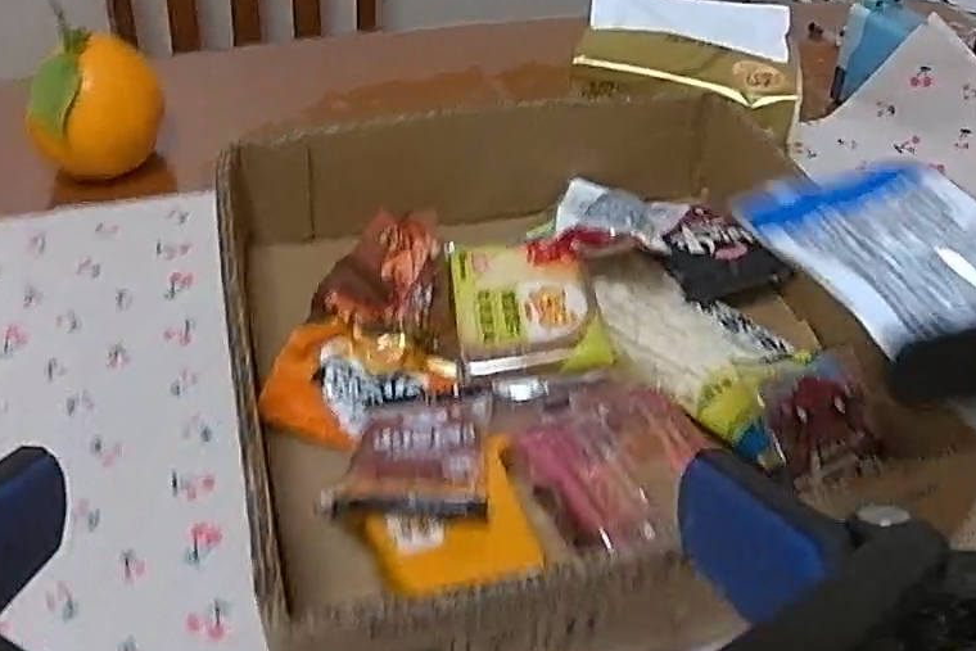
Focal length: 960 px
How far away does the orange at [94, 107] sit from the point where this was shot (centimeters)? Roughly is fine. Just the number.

50

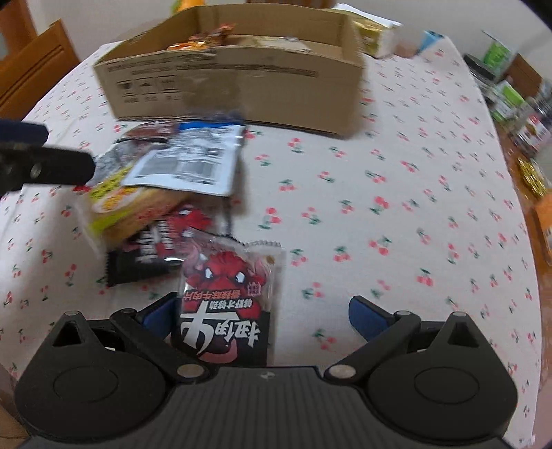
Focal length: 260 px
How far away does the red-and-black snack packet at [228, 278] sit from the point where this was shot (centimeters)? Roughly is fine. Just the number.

13

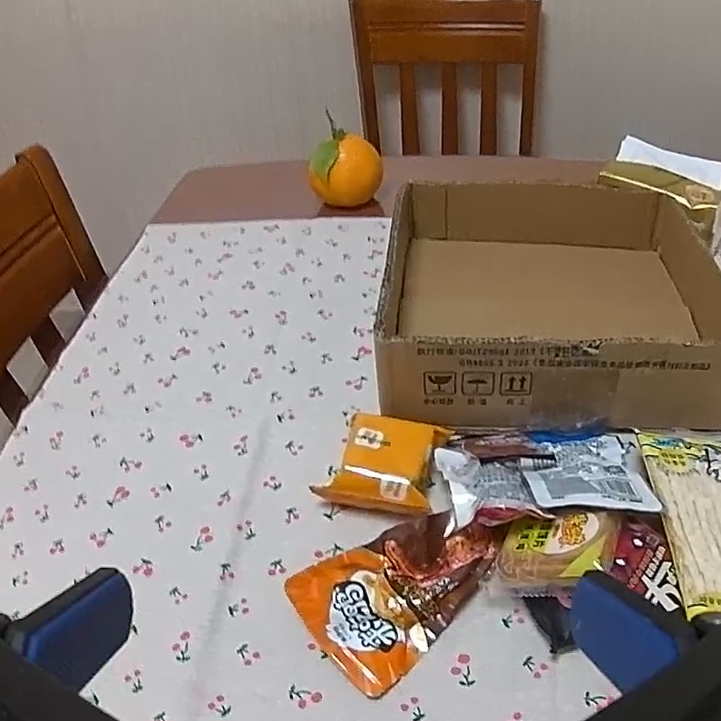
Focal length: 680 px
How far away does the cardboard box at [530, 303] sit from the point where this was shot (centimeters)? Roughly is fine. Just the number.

54

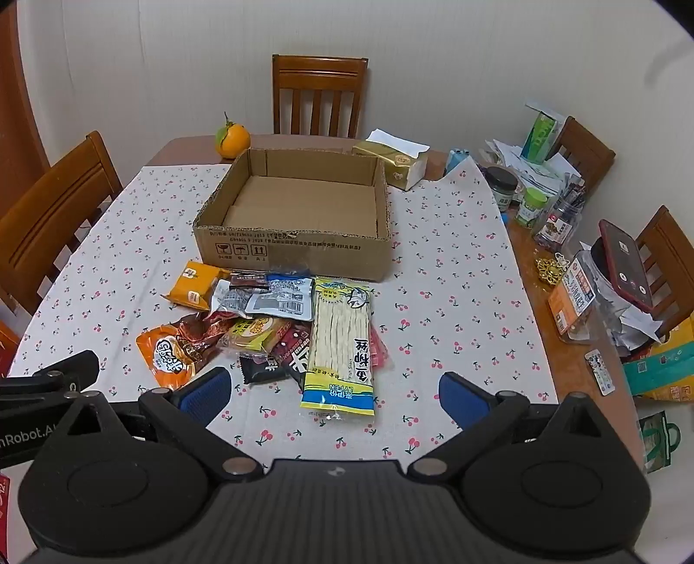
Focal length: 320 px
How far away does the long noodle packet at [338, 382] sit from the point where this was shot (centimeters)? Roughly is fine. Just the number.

30

